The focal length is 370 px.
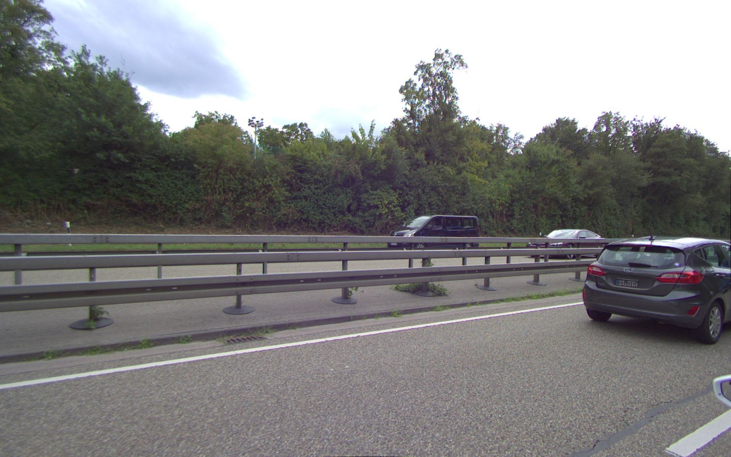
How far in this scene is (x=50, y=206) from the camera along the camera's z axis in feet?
62.2

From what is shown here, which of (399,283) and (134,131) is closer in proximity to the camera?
(399,283)

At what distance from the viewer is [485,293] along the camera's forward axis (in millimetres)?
8484

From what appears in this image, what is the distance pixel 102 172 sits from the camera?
1954 centimetres

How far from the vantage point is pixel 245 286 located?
6063mm

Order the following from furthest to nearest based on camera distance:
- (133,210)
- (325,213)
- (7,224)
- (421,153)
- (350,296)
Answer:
1. (421,153)
2. (325,213)
3. (133,210)
4. (7,224)
5. (350,296)

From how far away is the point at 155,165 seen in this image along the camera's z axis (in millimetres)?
20756

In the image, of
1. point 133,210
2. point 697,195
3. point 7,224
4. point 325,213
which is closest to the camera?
point 7,224

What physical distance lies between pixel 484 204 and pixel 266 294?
1150 inches

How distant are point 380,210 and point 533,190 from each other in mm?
18530

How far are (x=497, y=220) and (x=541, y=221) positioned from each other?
17.3ft

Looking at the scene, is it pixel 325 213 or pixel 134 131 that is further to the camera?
pixel 325 213

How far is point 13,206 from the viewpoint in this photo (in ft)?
60.2

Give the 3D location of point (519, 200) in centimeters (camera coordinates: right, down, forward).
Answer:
(1458, -288, 3616)

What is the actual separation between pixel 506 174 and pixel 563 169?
5333mm

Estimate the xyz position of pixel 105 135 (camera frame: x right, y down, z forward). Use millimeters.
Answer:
(-14551, -5116, 20769)

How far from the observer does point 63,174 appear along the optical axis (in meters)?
19.2

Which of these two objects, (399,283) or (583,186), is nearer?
(399,283)

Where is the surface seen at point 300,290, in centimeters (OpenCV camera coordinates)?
(-136, 114, 757)

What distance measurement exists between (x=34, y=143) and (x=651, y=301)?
76.0 ft

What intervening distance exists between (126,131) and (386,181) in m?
17.2

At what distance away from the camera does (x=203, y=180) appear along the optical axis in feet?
72.1

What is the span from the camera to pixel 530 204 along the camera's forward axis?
41.1 meters
